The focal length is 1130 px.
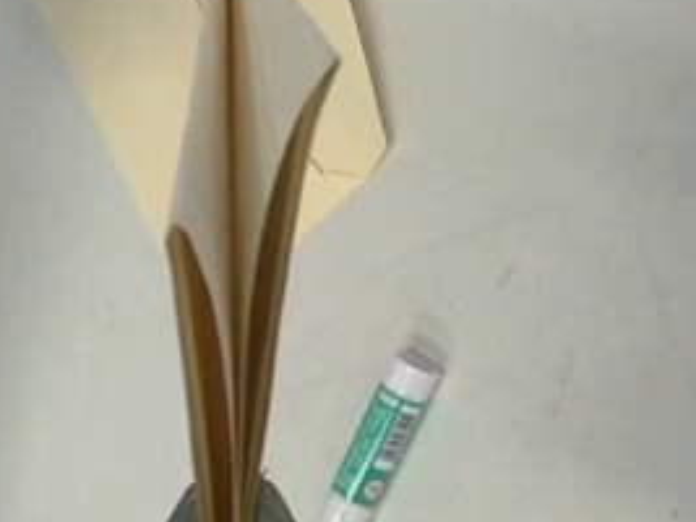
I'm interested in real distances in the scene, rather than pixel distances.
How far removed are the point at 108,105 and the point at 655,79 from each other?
270 mm

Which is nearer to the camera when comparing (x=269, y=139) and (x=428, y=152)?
(x=269, y=139)

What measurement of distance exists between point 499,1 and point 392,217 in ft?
0.29

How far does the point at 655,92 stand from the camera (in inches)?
15.72

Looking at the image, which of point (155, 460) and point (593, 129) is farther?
point (155, 460)

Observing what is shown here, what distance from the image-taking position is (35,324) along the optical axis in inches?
22.61

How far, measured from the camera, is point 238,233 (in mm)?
124

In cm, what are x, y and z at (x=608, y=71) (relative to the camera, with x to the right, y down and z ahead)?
(8.9, -6.5, 40.9)

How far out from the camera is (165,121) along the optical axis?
53.0 cm

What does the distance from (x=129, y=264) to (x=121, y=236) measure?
1.5 centimetres

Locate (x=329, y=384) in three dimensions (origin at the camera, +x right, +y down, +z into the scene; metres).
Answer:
(-0.009, 0.052, 0.466)

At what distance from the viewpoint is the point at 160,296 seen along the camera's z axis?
20.62 inches

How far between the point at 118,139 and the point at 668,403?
291 mm

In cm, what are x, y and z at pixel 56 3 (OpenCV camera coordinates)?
(-15.1, -13.1, 58.0)

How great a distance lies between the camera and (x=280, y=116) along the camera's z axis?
0.407ft

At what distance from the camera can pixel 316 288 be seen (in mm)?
473

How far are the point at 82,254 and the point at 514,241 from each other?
236 mm

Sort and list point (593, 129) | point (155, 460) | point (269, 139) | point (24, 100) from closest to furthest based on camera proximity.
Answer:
point (269, 139) < point (593, 129) < point (155, 460) < point (24, 100)

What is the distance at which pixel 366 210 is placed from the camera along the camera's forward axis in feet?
1.51

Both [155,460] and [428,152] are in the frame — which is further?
[155,460]

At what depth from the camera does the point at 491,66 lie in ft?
1.43

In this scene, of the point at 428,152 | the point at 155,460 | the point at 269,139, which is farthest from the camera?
the point at 155,460

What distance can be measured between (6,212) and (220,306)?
50.4 centimetres
